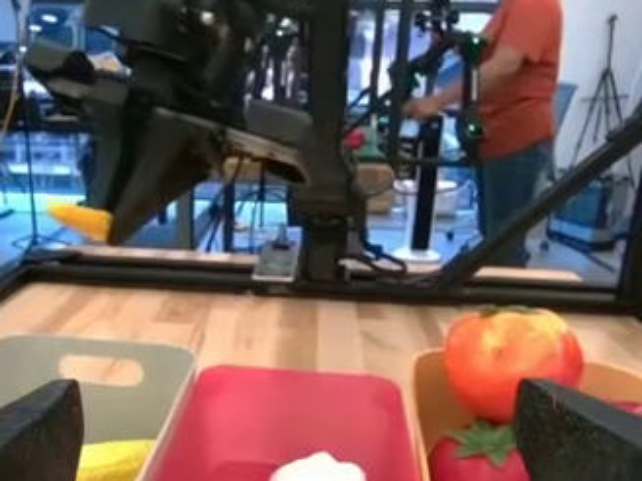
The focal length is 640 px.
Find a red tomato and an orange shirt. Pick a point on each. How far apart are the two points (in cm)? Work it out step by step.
Red tomato: pixel (511, 345), depth ≈ 33.9 cm
Orange shirt: pixel (523, 116), depth ≈ 224.1 cm
Difference across the image ≈ 109.7 cm
Depth difference = 224.1 - 33.9 = 190.2 cm
Distance = √(difference across the image² + depth difference²) = √(109.7² + 190.2²) = 219.6 cm
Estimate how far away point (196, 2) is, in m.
0.302
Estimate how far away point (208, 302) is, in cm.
72.7
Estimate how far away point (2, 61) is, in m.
3.714
